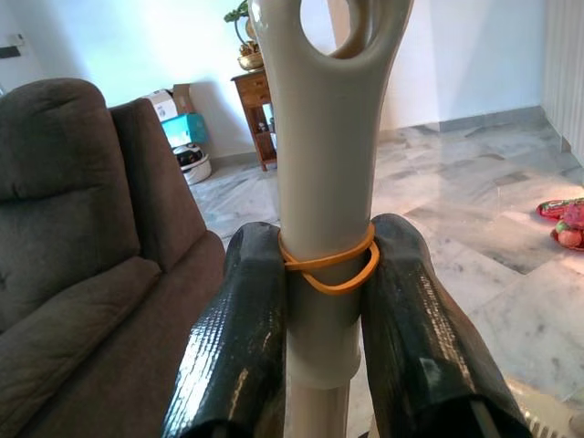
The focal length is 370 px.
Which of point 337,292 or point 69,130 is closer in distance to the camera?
point 337,292

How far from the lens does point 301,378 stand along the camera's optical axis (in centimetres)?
9.6

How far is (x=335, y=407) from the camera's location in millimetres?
112

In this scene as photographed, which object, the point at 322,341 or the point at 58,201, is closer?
the point at 322,341

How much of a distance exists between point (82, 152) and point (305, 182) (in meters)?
0.842

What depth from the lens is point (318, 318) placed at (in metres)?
0.083

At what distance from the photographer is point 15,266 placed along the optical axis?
84.1 cm

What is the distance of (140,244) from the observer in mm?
855

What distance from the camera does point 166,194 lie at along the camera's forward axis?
2.902 ft

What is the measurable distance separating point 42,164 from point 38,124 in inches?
3.22

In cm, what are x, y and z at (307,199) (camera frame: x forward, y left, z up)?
(7.2, -0.2, 0.3)

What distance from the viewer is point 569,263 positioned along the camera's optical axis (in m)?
1.186

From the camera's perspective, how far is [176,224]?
35.52 inches

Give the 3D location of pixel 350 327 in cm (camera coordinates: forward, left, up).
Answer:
(8.7, -1.3, -2.6)

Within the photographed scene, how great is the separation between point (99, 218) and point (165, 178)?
17.4cm

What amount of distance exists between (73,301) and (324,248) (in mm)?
832

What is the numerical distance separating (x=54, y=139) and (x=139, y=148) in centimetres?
16.3

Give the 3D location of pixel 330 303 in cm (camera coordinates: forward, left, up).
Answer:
(8.0, -0.8, -1.8)

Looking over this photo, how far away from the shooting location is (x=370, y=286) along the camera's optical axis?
72 mm

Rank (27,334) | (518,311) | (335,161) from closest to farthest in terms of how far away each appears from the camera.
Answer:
1. (335,161)
2. (27,334)
3. (518,311)

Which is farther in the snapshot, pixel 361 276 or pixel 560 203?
pixel 560 203

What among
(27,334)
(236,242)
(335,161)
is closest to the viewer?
(335,161)

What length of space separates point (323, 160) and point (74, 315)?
0.820 m
